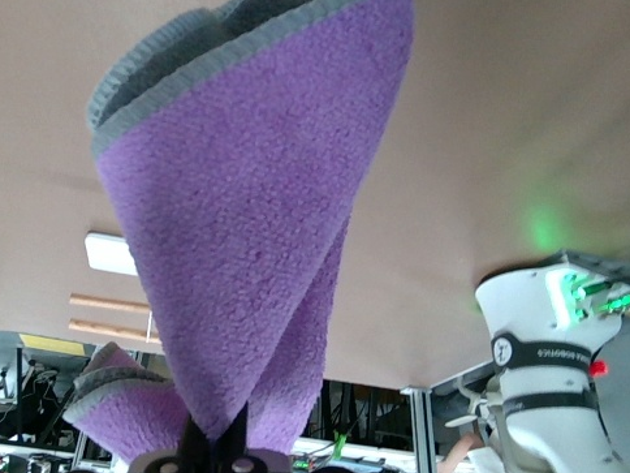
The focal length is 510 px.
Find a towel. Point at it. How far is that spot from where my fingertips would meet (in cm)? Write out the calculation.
Where the fingertips would meet: pixel (220, 422), depth ≈ 16.4 cm
Towel: pixel (240, 120), depth ≈ 11.3 cm
Forward = object depth − fingertip depth = 11.3 − 16.4 = -5.1 cm
Right of the fingertips ≈ 0.8 cm
Down from the fingertips ≈ -8.6 cm
Straight-line distance = √(forward² + right² + down²) = √((-5.1)² + 0.8² + (-8.6)²) = 10.0 cm
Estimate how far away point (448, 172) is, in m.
0.576
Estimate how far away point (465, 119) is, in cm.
50.6
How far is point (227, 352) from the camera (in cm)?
12.8
